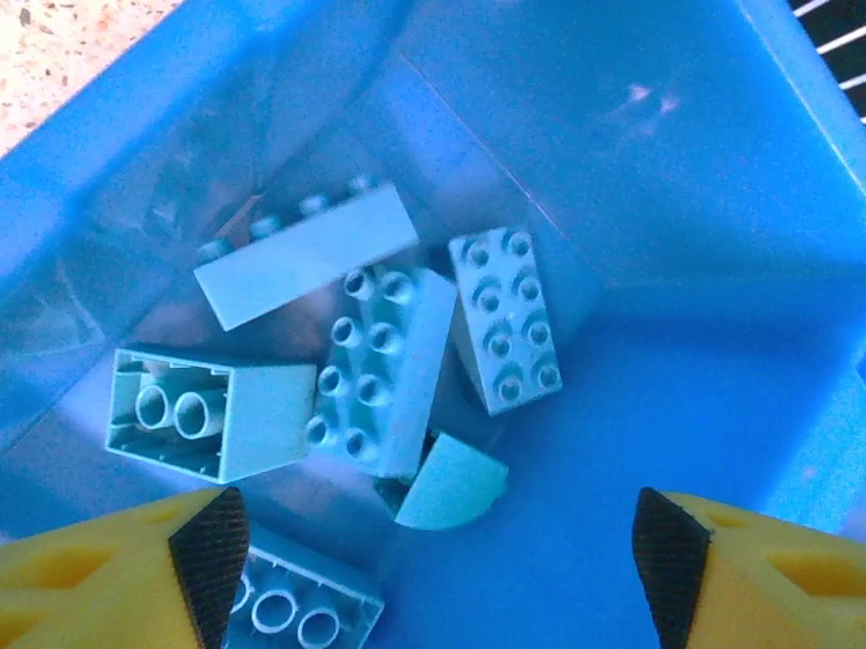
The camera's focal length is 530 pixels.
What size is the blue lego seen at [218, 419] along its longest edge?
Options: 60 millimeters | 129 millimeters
60 millimeters
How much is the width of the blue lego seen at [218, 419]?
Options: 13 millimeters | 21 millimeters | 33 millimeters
33 millimeters
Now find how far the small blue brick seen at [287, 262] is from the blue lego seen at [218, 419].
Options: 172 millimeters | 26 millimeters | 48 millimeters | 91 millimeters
48 millimeters
